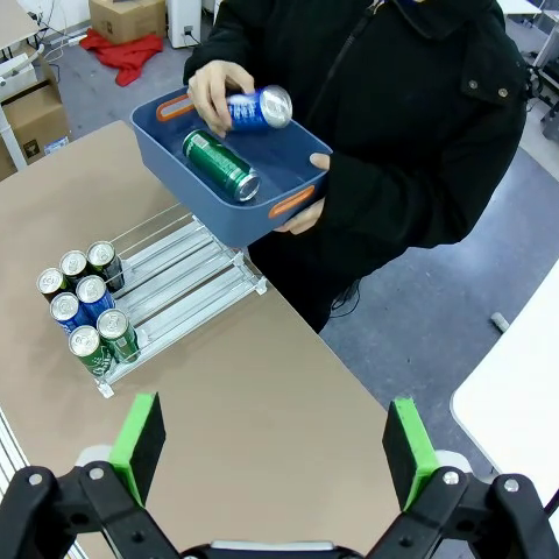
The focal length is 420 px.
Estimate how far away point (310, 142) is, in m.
0.61
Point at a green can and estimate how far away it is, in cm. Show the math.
Pixel: (219, 163)
Edges: (210, 178), (232, 153)
Apparent size = √((232 - 210)² + (178 - 153)²) = 33 px
True size ≈ 5.1 cm
Distance = focal length · true size / apparent size = 420 · 5.1 / 33 = 64.9 cm
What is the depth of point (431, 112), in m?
0.54
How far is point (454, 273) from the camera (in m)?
2.02
